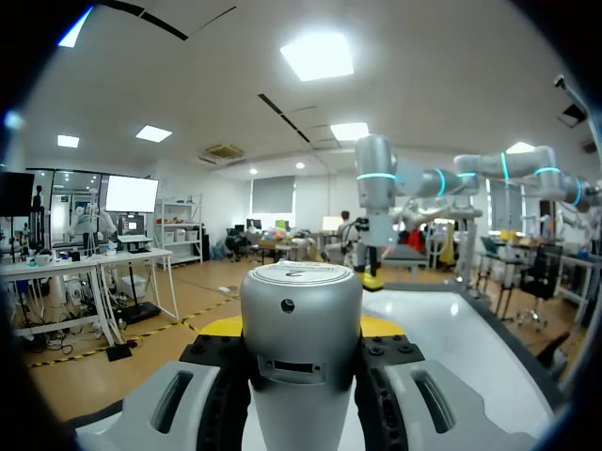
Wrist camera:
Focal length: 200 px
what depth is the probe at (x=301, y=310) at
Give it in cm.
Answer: Around 6.6 centimetres
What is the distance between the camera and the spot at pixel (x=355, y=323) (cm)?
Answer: Around 7.5 centimetres
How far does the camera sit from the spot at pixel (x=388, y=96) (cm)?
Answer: Around 193.5 centimetres
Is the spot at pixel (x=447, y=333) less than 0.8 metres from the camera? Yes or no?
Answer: Yes
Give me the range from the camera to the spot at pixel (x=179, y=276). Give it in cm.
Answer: Around 313.1 centimetres
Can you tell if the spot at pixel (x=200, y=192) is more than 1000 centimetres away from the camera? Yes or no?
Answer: No
